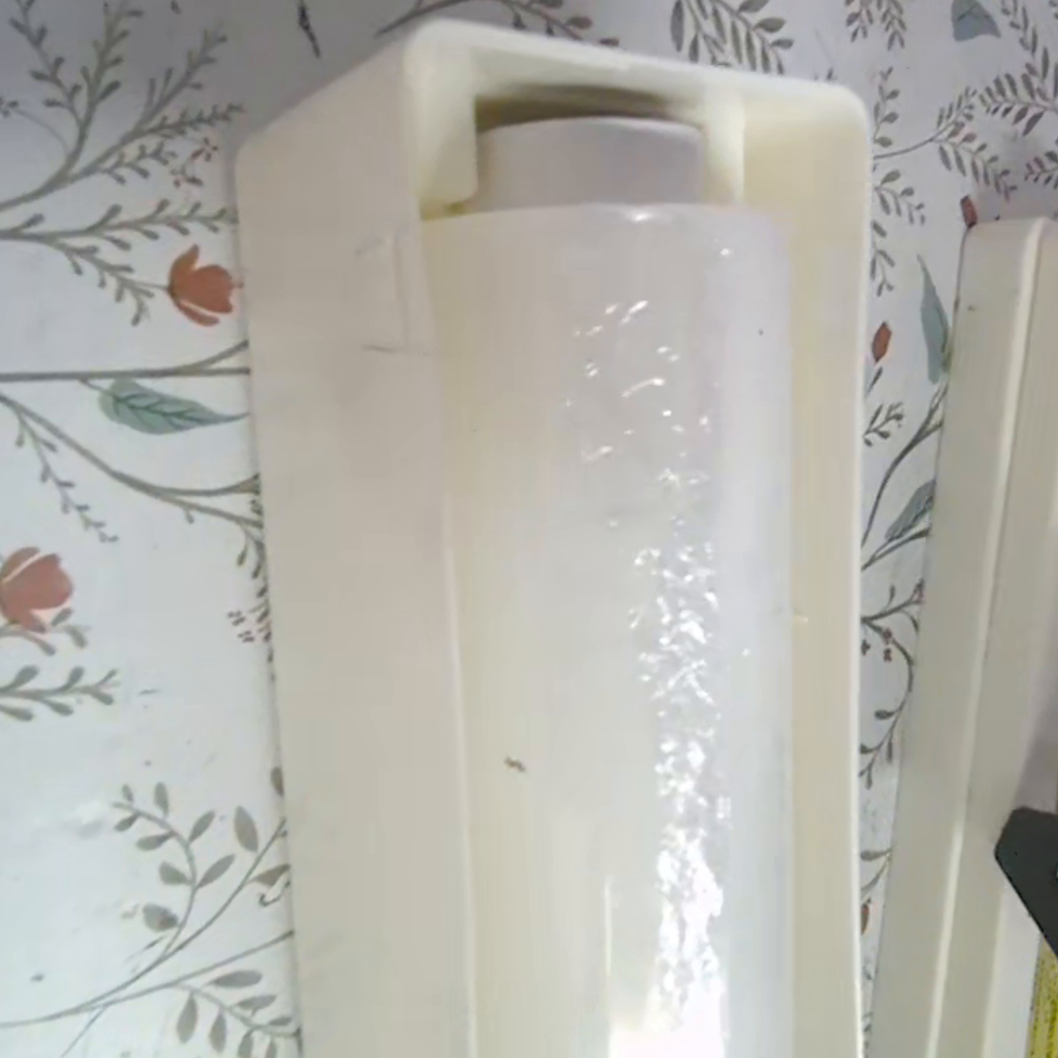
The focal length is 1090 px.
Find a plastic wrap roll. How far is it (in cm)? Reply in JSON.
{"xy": [613, 314], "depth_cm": 15.0}
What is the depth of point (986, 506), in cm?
30.4
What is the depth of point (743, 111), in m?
0.174
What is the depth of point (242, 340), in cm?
18.7
